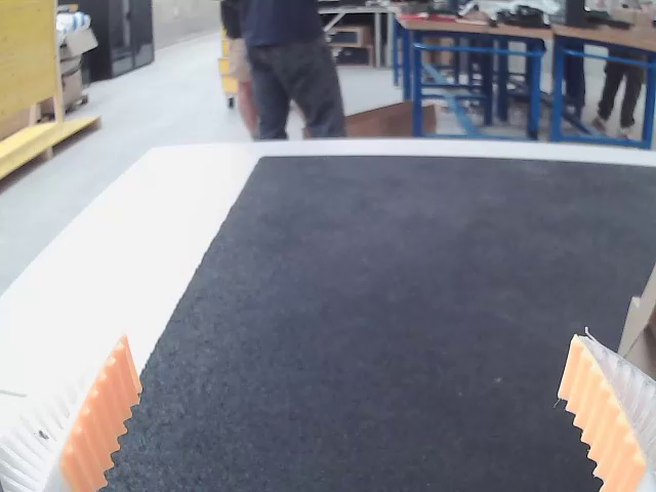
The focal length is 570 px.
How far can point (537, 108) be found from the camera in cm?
297.3

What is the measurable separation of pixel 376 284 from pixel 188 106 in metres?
5.004

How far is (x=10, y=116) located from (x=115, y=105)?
1666mm

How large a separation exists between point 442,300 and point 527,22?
269.1cm

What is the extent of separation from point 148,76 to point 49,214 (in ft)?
16.309

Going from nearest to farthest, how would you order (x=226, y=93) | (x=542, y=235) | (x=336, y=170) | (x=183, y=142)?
(x=542, y=235) → (x=336, y=170) → (x=183, y=142) → (x=226, y=93)

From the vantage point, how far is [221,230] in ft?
2.267

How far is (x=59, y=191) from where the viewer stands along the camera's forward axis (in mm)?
3094

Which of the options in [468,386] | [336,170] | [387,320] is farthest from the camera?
[336,170]

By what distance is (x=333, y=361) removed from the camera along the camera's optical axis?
0.447 meters

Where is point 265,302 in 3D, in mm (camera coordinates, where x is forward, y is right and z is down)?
(530, -83, 44)

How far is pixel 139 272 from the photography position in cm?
59.8

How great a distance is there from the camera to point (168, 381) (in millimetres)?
421

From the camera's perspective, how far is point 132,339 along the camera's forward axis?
476 mm

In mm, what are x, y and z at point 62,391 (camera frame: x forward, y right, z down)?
(99, -60, 28)

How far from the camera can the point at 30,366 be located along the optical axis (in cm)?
43.3

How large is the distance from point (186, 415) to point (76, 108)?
6236 mm

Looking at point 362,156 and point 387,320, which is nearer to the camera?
point 387,320

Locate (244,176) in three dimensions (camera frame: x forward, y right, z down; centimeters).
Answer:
(88.4, -17.4, -12.7)

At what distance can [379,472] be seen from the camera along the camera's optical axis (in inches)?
13.34

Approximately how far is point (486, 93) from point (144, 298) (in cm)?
399.2

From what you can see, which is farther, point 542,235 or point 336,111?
point 336,111

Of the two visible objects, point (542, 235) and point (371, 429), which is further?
point (542, 235)
